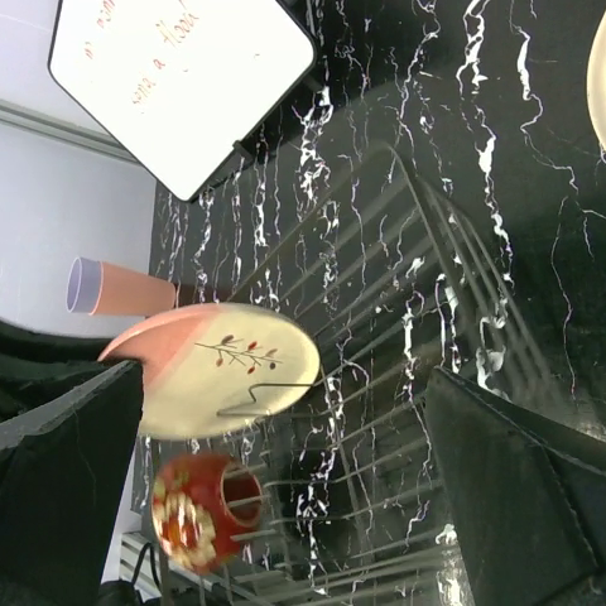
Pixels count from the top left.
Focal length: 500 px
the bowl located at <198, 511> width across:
104mm
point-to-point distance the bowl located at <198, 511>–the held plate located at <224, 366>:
131mm
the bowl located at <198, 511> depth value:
439mm
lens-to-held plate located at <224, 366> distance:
449mm
